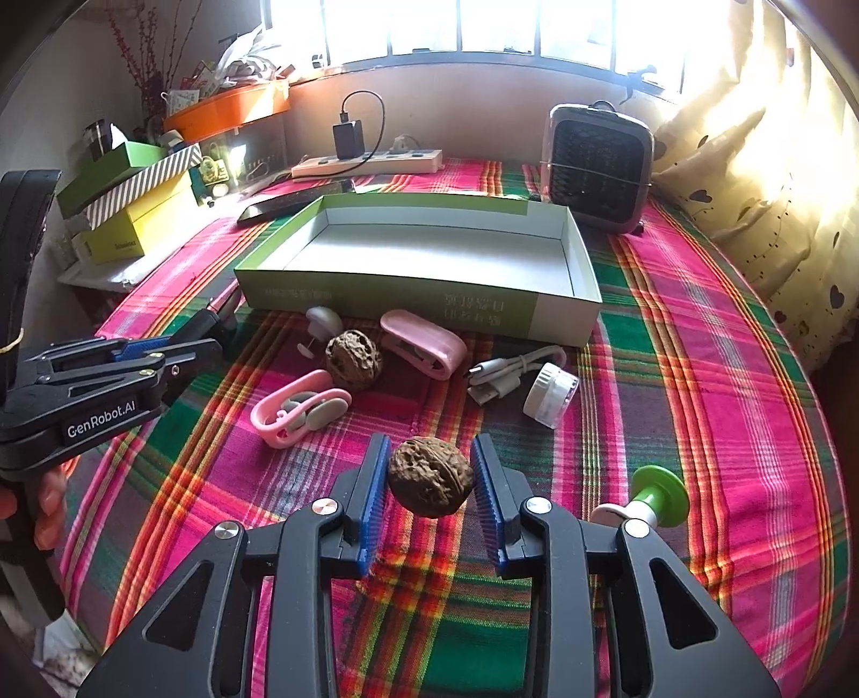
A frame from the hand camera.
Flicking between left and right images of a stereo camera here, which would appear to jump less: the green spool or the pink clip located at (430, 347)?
The pink clip

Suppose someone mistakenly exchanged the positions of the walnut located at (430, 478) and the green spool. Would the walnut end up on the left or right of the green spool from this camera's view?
Right

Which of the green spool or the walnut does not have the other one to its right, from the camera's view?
The green spool

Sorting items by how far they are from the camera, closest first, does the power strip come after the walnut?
Yes

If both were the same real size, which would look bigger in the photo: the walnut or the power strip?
The walnut

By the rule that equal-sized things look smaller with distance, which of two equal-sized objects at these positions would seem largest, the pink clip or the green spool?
The green spool

